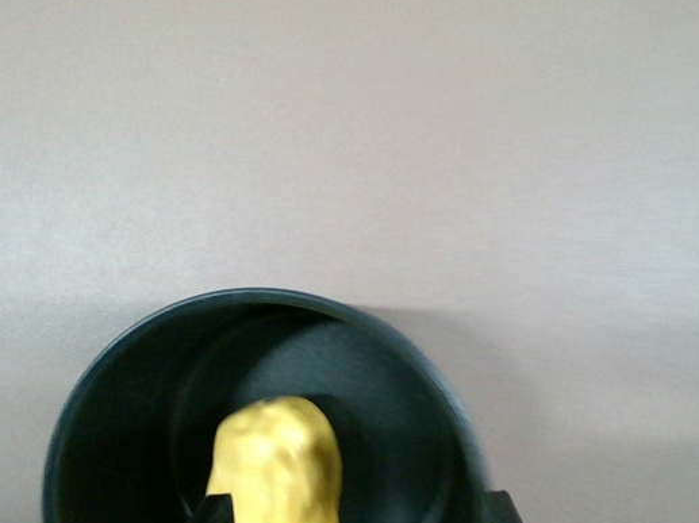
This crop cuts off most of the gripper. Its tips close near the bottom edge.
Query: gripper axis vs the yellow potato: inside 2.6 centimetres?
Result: Nope
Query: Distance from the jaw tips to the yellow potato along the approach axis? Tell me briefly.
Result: Approx. 6.6 centimetres.
